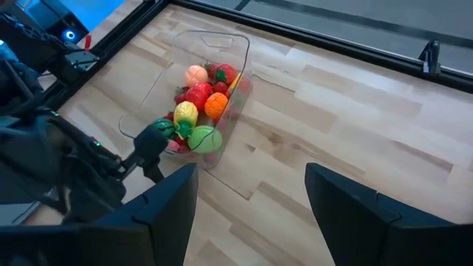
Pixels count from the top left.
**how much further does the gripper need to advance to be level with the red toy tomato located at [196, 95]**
About 368 mm.

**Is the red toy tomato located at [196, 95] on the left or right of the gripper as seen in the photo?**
Easy: left.

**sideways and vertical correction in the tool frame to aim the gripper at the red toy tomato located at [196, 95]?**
The gripper should go 88 mm to the left and 43 mm down.

